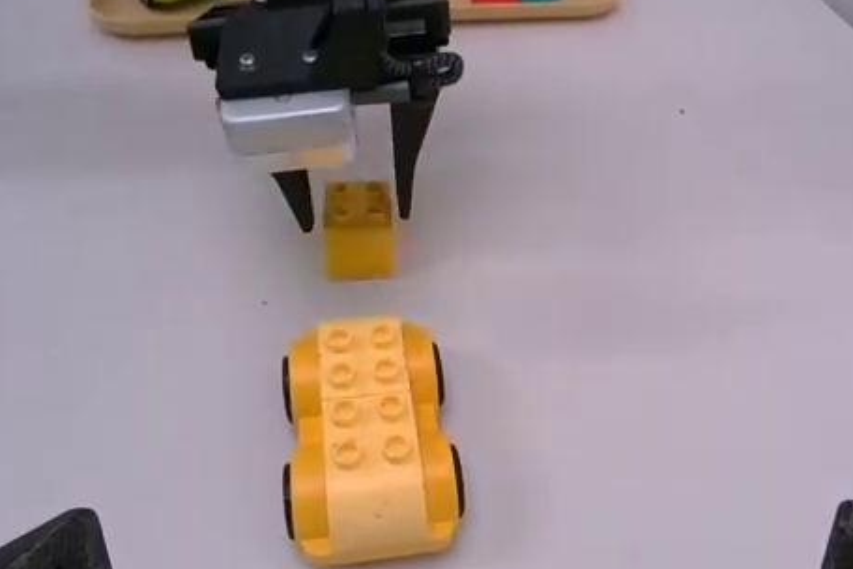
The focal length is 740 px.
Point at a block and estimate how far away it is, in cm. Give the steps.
Pixel: (361, 231)
Edges: (360, 180), (360, 279)
Span in the image = 279 - 180 = 99 px
Physical span ≈ 4.9 cm
Depth = focal length · physical span / span in the image = 740 · 4.9 / 99 = 36.6 cm
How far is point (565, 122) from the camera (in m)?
0.446
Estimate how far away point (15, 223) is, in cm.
36.2
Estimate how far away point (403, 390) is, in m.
0.260
